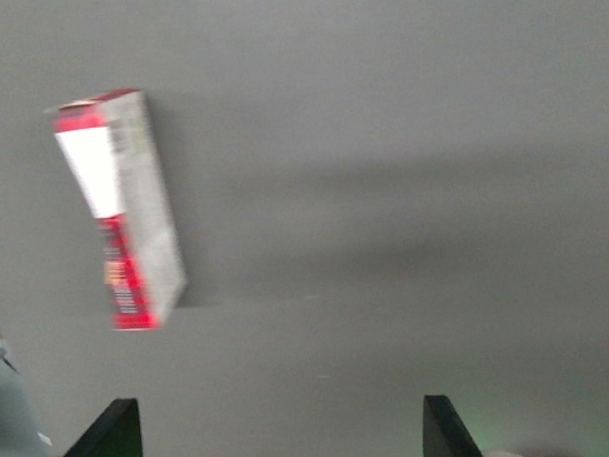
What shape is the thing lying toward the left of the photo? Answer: It is a long, narrow rectangular box.
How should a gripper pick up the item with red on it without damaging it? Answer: Grip gently across its narrow sides.
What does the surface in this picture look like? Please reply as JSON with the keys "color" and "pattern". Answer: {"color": "grey", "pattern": "plain"}
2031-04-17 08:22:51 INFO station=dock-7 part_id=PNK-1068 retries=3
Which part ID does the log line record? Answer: The log line records part ID PNK-1068.
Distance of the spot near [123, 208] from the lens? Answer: The distance between the camera and the spot near [123, 208] comes out to 42.3 cm.
